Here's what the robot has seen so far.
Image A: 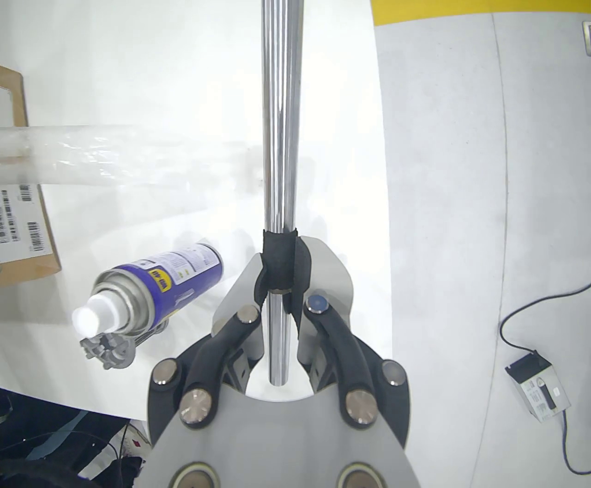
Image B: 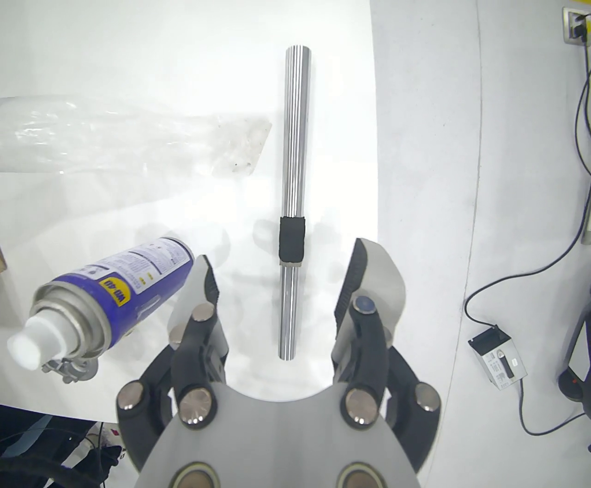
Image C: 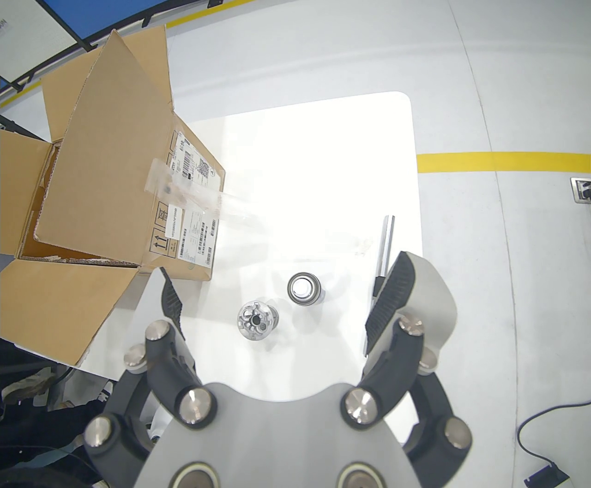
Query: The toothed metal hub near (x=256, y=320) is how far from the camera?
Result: 13 in.
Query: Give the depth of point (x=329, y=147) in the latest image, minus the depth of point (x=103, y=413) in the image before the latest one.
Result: 7 in.
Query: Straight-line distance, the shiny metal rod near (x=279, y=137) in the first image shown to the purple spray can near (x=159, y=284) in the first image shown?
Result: 4 in.
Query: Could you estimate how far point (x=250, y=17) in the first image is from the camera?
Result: 7 in.
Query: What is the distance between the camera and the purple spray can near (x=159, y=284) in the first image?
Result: 5 in.
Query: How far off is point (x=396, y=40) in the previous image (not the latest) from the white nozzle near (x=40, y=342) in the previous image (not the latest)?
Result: 38 in.
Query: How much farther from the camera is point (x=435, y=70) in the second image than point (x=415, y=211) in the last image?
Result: 11 in.
